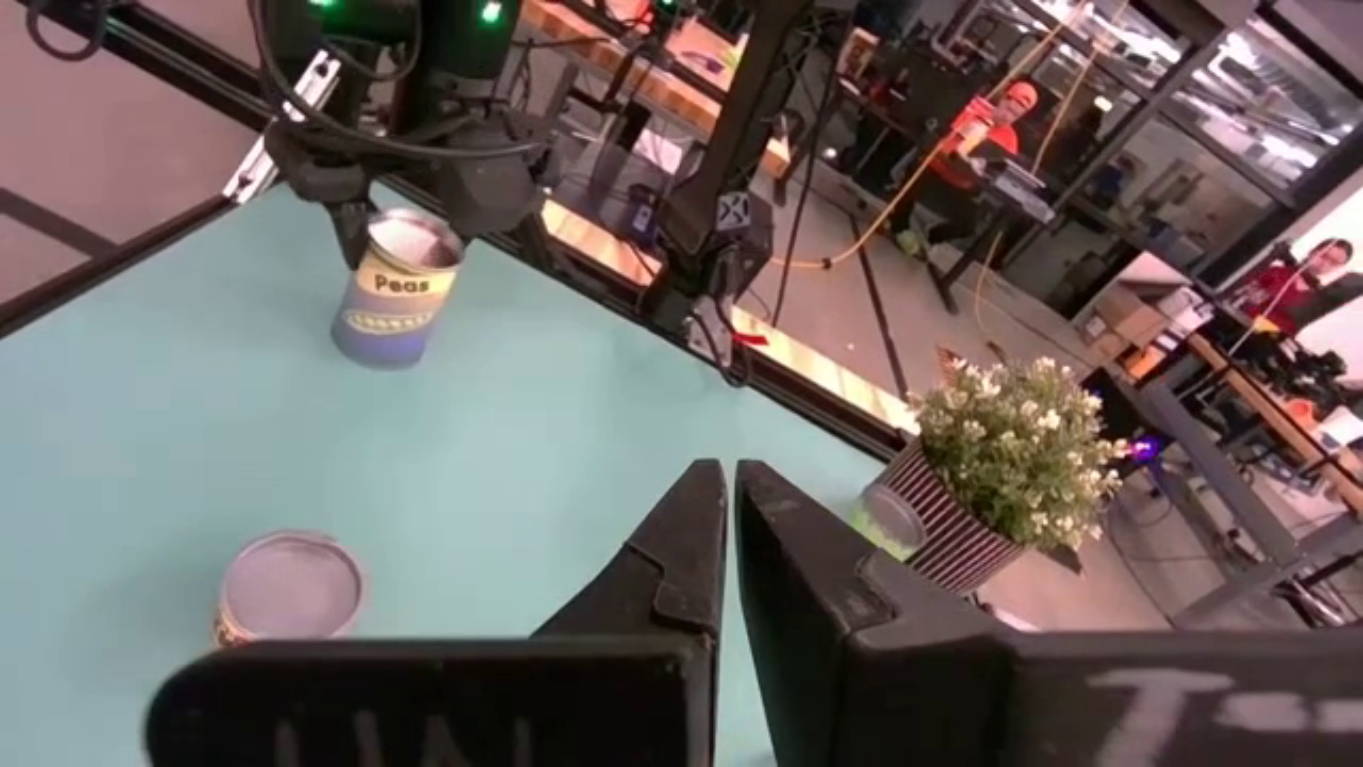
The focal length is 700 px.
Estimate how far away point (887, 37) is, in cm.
347.0
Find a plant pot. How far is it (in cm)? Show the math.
Location: (963, 555)
Opposite edges: (882, 471), (988, 579)
Size in pixels = √((988 - 882)² + (579 - 471)²) = 151 px
True size ≈ 12.6 cm
Distance = focal length × true size / size in pixels = 700 × 12.6 / 151 = 58.4 cm
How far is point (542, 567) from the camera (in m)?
0.462
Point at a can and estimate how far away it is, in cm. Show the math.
Location: (399, 286)
Opposite edges: (370, 365), (423, 219)
Size in pixels = √((423 - 370)² + (365 - 219)²) = 155 px
True size ≈ 11.1 cm
Distance = focal length × true size / size in pixels = 700 × 11.1 / 155 = 50.1 cm
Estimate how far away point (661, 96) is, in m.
1.488
